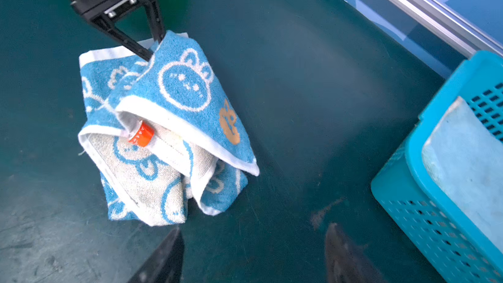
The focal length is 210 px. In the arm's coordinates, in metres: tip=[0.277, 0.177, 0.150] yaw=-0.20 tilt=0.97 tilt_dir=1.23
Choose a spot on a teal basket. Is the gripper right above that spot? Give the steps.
Teal basket: pixel (403, 175)
Where the gripper would land: (217, 240)
Offset right in the image ≈ 0.171 m
Offset up in the image ≈ 0.052 m
Image right, in the arm's axes = (cos(yaw), sin(yaw)) = (cos(-0.20), sin(-0.20)) = (0.980, -0.199)
Image up, in the arm's axes = (-sin(yaw), cos(yaw)) = (0.199, 0.980)
Move = offset right × image right + offset up × image up = 0.171 × (0.980, -0.199) + 0.052 × (0.199, 0.980) = (0.178, 0.017) m
New position = tip + move = (0.277, 0.177) + (0.178, 0.017) = (0.455, 0.194) m
Length of the move = √(0.178² + 0.017²) = 0.179 m
Lined up (within 0.02 m)? 0.179 ≥ 0.02, so no
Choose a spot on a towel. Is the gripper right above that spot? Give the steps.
Towel: pixel (161, 99)
Where the gripper would land: (217, 240)
Offset right in the image ≈ -0.059 m
Offset up in the image ≈ 0.094 m
Image right, in the arm's axes = (cos(yaw), sin(yaw)) = (cos(-0.20), sin(-0.20)) = (0.980, -0.199)
Image up, in the arm's axes = (-sin(yaw), cos(yaw)) = (0.199, 0.980)
Move = offset right × image right + offset up × image up = -0.059 × (0.980, -0.199) + 0.094 × (0.199, 0.980) = (-0.039, 0.104) m
New position = tip + move = (0.277, 0.177) + (-0.039, 0.104) = (0.238, 0.281) m
Length of the move = √((-0.039)² + 0.104²) = 0.111 m
Lined up (within 0.02 m)? 0.111 ≥ 0.02, so no
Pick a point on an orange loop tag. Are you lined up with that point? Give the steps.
Orange loop tag: pixel (141, 139)
Where the gripper would land: (217, 240)
Offset right in the image ≈ -0.080 m
Offset up in the image ≈ 0.079 m
Image right, in the arm's axes = (cos(yaw), sin(yaw)) = (cos(-0.20), sin(-0.20)) = (0.980, -0.199)
Image up, in the arm's axes = (-sin(yaw), cos(yaw)) = (0.199, 0.980)
Move = offset right × image right + offset up × image up = -0.080 × (0.980, -0.199) + 0.079 × (0.199, 0.980) = (-0.063, 0.093) m
New position = tip + move = (0.277, 0.177) + (-0.063, 0.093) = (0.214, 0.270) m
Length of the move = √((-0.063)² + 0.093²) = 0.112 m
Lined up (within 0.02 m)? 0.112 ≥ 0.02, so no
